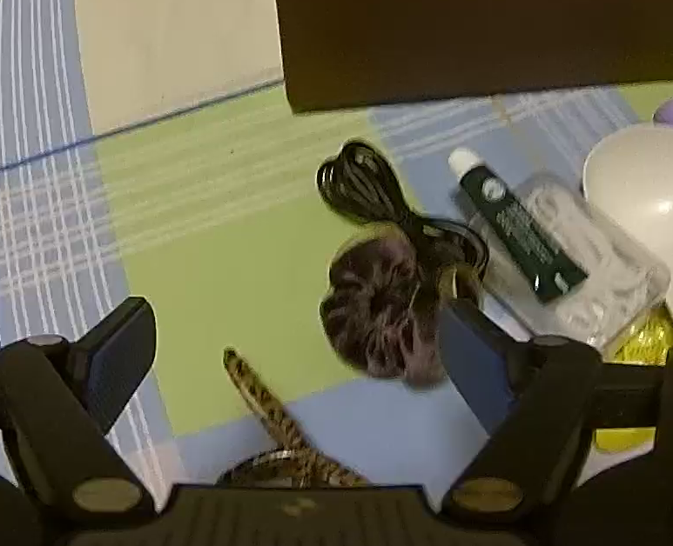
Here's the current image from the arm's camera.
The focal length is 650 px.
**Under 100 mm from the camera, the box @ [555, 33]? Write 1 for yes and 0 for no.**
0

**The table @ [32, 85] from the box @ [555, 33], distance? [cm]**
30.2 cm

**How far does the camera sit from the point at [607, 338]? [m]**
0.254 m

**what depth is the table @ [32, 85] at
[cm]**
35.0 cm

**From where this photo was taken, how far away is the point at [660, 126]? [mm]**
293 mm

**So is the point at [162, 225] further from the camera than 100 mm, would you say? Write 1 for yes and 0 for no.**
1

